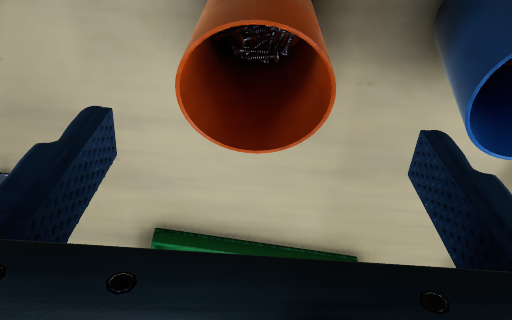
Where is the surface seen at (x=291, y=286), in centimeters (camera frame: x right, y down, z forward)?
(0.6, 2.1, 7.2)

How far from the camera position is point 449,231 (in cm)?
13.2

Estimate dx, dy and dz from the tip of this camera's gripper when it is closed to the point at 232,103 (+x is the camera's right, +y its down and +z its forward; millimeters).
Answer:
(-17, -25, 84)

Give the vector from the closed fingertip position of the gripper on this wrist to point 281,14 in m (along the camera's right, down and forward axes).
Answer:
(0.007, -0.055, 0.023)

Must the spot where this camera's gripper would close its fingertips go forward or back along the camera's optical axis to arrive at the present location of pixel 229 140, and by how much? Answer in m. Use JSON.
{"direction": "forward", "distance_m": 0.065}

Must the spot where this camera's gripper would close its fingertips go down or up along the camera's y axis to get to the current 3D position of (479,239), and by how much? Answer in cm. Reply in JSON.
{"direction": "down", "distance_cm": 2.7}

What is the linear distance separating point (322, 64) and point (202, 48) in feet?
0.224

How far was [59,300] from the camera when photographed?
6.6 cm

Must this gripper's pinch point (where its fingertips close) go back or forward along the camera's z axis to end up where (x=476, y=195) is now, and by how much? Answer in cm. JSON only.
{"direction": "back", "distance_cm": 4.0}

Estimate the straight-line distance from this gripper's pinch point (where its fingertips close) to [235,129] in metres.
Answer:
0.074

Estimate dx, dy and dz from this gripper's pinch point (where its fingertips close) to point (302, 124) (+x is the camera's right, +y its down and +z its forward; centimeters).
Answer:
(2.0, -1.2, 6.3)

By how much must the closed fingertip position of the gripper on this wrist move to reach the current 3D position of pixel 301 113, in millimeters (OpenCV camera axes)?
(20, -18, 68)

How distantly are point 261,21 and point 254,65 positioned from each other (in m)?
0.099

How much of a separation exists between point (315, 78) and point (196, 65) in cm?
6.3

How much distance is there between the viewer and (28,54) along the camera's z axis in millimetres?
290

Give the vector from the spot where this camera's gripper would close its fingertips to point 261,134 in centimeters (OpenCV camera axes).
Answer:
(-0.1, -0.7, 7.1)

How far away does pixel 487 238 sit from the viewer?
0.110 metres

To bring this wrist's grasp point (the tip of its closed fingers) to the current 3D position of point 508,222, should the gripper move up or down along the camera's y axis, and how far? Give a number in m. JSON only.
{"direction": "down", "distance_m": 0.023}

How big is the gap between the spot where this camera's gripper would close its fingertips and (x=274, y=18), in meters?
0.054

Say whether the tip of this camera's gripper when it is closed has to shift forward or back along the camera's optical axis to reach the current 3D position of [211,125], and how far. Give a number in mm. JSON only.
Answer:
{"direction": "forward", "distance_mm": 64}
